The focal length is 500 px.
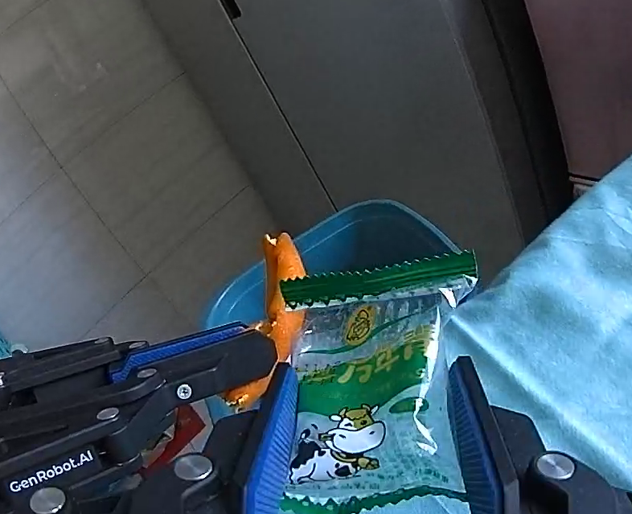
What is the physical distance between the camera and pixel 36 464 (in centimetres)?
10.6

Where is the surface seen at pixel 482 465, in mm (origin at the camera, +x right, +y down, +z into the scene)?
(29, 38, 80)

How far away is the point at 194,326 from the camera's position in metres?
1.535

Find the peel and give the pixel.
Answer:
(282, 275)

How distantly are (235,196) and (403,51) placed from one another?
37.44 inches

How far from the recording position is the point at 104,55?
1.176 meters

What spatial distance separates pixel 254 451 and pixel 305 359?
0.054 meters

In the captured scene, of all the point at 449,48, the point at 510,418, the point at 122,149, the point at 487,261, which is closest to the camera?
the point at 510,418

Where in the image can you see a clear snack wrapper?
[366, 341]

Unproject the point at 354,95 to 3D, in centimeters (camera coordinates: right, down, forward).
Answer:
(6.0, -26.8, 78.9)

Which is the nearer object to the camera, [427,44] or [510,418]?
[510,418]

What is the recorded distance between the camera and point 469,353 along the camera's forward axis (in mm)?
195

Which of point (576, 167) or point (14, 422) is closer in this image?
point (14, 422)

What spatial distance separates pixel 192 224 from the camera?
145.4 centimetres

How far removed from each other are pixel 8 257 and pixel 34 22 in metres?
0.623

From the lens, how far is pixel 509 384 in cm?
17.4

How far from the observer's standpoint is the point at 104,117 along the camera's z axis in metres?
1.227

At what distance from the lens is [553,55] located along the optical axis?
55.0cm

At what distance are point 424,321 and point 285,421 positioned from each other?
0.142 feet
